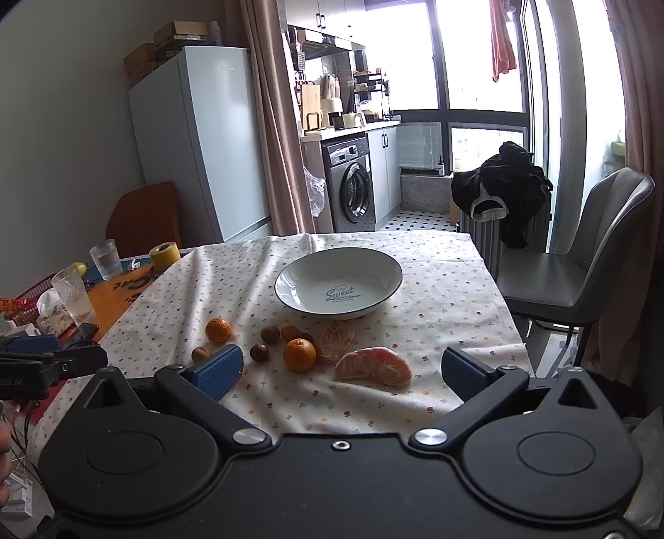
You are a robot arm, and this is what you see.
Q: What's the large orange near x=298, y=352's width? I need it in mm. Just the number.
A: 39
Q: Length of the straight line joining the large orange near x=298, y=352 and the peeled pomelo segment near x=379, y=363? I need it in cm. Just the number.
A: 9.2
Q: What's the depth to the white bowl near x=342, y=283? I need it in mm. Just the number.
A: 511
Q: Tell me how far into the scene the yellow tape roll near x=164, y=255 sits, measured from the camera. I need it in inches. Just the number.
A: 26.1
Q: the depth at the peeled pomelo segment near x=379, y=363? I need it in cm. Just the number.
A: 33.5
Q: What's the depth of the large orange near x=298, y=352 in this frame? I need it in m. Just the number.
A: 0.345
